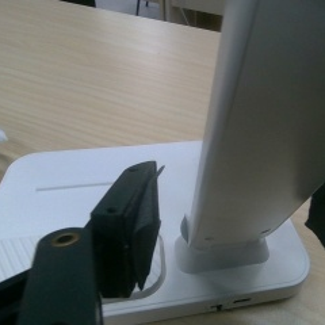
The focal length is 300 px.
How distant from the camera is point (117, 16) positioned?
47.9 cm

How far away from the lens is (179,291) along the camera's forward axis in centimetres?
13.6

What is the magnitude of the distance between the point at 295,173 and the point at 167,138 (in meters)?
0.191

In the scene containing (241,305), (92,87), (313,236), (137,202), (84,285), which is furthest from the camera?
(92,87)

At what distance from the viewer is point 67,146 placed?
0.246 m

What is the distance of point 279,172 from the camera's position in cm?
6.0

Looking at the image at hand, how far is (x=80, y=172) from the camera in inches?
7.97

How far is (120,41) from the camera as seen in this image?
0.405m

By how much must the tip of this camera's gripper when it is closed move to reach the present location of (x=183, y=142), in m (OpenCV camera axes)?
(-0.010, -0.021, 0.113)

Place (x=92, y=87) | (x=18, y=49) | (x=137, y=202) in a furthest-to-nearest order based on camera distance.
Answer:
(x=18, y=49)
(x=92, y=87)
(x=137, y=202)

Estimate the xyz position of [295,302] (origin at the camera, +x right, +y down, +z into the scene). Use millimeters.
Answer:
(69, 73, 144)

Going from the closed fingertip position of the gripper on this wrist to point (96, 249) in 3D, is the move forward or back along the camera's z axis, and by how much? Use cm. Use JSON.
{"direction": "back", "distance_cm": 3.8}

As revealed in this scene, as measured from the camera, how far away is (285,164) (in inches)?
2.25

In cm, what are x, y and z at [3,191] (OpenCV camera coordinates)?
(-9.4, 1.8, 19.4)

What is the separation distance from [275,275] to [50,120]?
22.4 cm

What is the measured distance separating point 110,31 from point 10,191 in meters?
0.315

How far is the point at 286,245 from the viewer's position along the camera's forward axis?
14.8 cm

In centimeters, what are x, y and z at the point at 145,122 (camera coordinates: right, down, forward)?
(-1.4, -3.6, 26.8)

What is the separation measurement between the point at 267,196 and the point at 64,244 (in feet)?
0.158

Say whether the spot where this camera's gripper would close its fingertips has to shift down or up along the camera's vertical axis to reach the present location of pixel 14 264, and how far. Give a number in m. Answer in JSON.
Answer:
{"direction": "down", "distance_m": 0.041}

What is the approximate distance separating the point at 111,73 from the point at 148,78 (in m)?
0.041

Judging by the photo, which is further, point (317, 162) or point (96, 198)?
point (96, 198)

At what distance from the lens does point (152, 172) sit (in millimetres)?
93

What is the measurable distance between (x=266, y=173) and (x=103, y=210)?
1.54 inches

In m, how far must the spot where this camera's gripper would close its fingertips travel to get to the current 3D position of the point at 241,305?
0.072

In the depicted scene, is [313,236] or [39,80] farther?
[39,80]

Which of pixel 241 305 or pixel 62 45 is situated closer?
pixel 241 305
